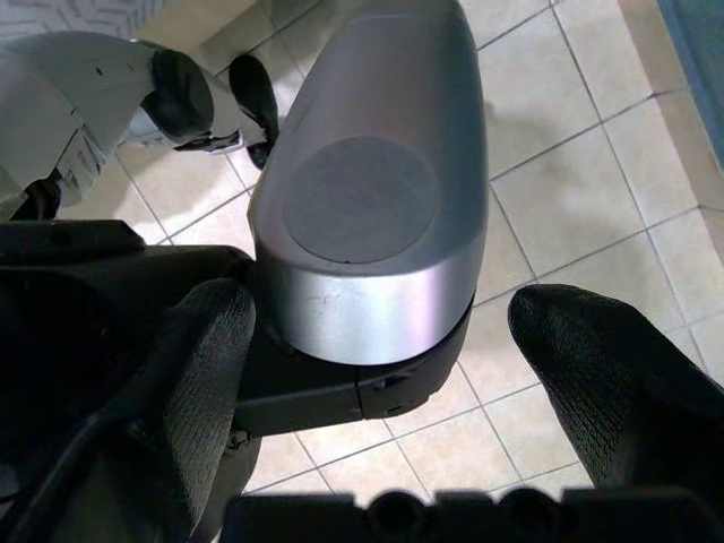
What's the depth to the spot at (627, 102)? approx. 60.9 cm
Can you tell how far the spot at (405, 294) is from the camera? approx. 12.1 cm
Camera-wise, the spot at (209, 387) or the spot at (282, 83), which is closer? the spot at (209, 387)
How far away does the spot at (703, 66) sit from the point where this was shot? approx. 52.4 cm
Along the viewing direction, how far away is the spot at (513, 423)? approx. 81.0 cm
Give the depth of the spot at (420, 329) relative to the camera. approx. 12.8 cm
